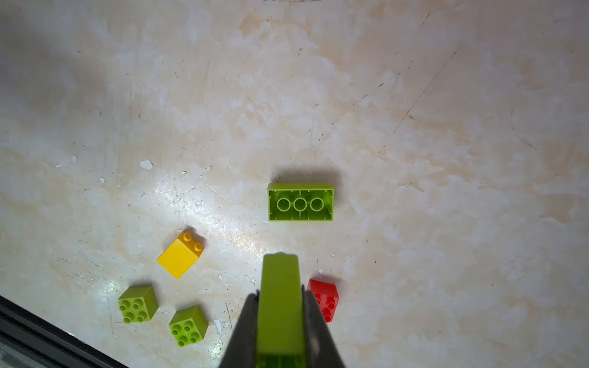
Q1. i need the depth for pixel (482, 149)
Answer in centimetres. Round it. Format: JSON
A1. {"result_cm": 23}

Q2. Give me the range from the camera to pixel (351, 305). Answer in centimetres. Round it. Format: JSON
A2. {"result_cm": 28}

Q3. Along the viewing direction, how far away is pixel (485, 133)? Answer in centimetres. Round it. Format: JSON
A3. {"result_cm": 23}

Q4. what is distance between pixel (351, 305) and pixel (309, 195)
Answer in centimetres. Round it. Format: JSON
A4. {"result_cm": 15}

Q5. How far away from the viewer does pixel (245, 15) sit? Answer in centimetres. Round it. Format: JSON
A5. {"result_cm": 20}

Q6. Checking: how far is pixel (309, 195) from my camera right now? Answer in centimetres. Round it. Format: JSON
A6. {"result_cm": 23}

